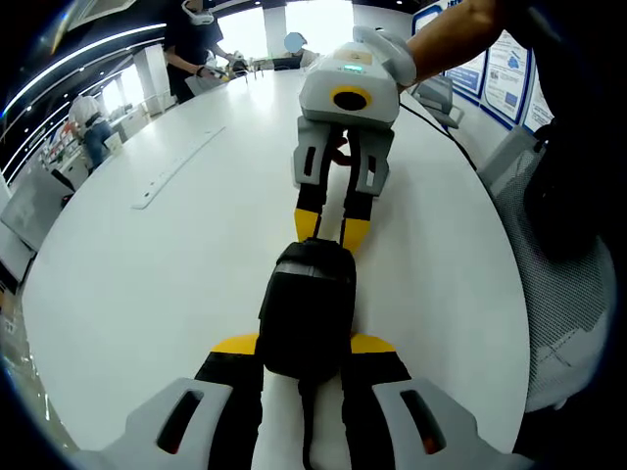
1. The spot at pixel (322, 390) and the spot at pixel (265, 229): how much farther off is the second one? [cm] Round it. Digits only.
10
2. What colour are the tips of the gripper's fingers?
Yellow
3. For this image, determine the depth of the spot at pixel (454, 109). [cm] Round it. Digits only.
180
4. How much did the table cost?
The photo can't show what the table cost.
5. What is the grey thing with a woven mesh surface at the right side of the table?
A mesh chair
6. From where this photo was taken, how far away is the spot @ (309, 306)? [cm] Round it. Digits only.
9
